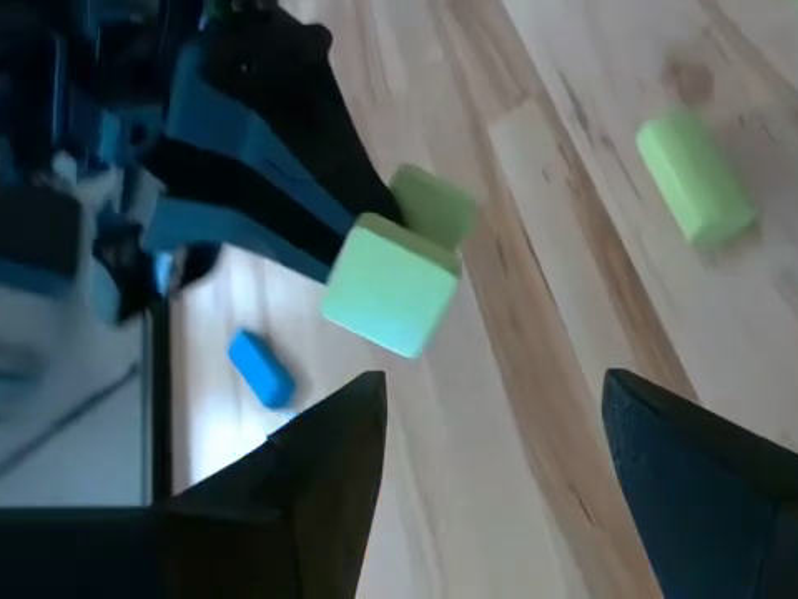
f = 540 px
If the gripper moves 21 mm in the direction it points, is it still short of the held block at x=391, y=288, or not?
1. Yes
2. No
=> 1. Yes
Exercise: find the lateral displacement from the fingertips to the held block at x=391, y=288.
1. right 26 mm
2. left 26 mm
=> 2. left 26 mm
